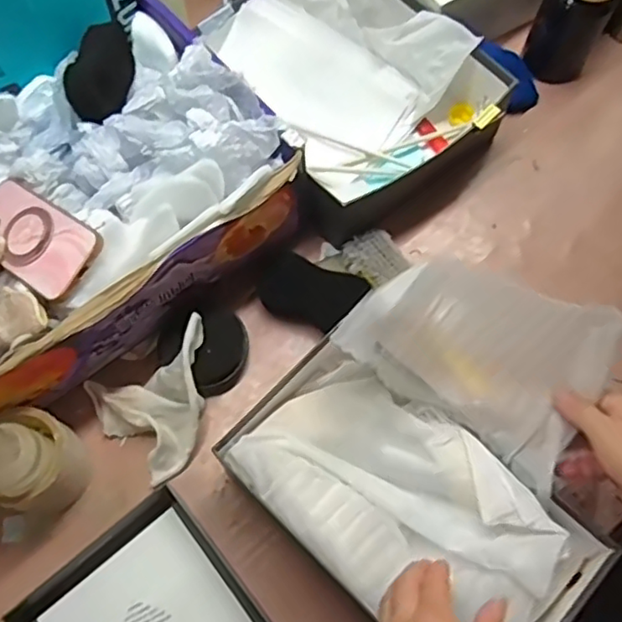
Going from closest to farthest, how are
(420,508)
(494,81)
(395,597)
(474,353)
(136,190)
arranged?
(395,597) < (420,508) < (136,190) < (474,353) < (494,81)

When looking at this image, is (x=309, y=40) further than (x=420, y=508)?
Yes

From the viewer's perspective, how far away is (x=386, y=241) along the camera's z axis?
70.6 centimetres

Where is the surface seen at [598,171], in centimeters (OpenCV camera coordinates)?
(34.4, -16.8, 78.0)

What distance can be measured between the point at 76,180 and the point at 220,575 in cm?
41.1

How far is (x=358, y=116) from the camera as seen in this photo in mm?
799

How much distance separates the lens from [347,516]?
536 mm

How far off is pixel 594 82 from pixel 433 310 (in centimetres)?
39.8

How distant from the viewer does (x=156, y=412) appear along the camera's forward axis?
64.1 cm

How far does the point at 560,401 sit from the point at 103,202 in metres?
0.452

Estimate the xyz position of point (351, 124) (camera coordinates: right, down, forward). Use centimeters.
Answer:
(5.0, -23.6, 80.4)

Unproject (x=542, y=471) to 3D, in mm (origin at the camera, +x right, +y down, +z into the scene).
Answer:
(192, 133, 546)

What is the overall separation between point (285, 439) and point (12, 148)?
0.414m

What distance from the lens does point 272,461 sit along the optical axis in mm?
559

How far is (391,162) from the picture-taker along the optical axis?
2.462ft

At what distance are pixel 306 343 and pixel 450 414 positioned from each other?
7.27 inches

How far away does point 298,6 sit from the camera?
772 millimetres

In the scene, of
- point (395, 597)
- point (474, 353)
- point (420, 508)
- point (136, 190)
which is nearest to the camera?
point (395, 597)

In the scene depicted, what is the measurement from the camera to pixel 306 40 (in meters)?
0.780

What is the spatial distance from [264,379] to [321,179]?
246 mm

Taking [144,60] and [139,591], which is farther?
[144,60]

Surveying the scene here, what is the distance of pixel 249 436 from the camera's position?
0.569 metres

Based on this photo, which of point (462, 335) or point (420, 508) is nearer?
point (420, 508)
